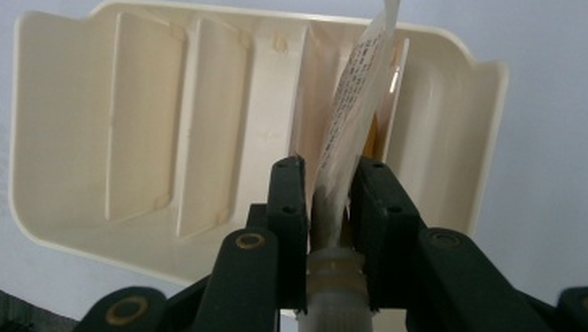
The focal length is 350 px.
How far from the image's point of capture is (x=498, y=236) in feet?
0.74

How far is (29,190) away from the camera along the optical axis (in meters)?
0.20

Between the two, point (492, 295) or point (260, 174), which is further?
point (260, 174)

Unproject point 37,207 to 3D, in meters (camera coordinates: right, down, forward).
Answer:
(-0.152, 0.024, 0.205)

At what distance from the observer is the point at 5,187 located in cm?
32.2

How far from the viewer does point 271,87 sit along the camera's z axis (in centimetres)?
24.9

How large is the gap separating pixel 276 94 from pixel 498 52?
143 mm

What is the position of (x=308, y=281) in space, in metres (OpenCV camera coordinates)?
(0.004, 0.028, 0.085)

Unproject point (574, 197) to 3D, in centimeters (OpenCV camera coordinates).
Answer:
(17.1, 1.9, 21.3)

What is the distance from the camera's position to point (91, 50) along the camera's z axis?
211mm

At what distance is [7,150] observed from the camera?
316 millimetres

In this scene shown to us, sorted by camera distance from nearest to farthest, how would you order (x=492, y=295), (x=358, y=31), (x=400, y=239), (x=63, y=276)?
(x=492, y=295) → (x=400, y=239) → (x=358, y=31) → (x=63, y=276)

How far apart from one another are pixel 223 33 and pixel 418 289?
0.20 m

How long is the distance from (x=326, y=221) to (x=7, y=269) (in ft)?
1.26

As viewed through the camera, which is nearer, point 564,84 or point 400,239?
point 400,239

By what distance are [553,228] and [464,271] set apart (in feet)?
0.66

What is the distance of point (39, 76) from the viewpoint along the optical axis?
19.4 cm

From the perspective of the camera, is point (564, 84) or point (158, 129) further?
point (158, 129)

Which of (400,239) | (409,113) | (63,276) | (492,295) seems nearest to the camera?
(492,295)

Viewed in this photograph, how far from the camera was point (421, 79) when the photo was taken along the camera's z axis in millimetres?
222

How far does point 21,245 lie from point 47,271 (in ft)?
0.12

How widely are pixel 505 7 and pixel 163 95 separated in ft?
0.76

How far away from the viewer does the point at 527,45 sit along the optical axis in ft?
0.68
